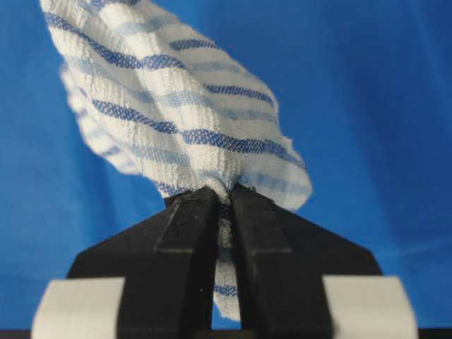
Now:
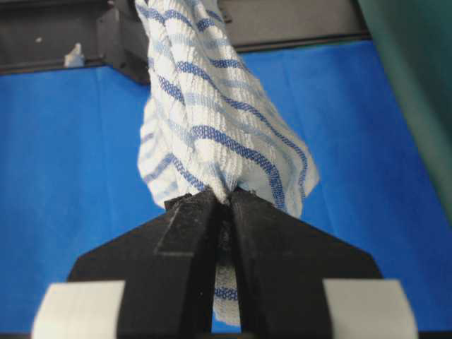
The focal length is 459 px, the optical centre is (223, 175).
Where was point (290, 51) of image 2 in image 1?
out of view
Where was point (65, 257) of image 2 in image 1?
[22, 111]
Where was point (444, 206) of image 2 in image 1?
out of view
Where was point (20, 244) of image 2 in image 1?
out of view
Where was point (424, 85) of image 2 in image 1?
out of view
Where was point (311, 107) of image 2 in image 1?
out of view
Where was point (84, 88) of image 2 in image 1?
out of view
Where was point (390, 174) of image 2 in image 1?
out of view
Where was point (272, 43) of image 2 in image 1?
out of view
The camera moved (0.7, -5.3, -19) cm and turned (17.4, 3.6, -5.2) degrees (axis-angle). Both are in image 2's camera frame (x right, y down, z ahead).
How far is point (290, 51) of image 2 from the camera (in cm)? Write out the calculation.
Match in image 1: out of view, so can't triangulate
Depth ≈ 63.6 cm
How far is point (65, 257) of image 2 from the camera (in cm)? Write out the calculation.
Match in image 1: (22, 111)
Lens distortion: small
With the camera's turn undone = (22, 111) rotated by (-17.4, -3.6, 5.2) degrees = (-13, 232)
Parallax in x = -13 - 65 = -78 px
Pixels from centre = -13 - 223 = -236 px
Depth = (focal length * move right - pixels from centre * move ahead) / parallax = (459 * 0.7 - (-236) * (-19)) / (-78) = (321.3 - 4484) / (-78) = -4162.7 / (-78) = 53.4 cm
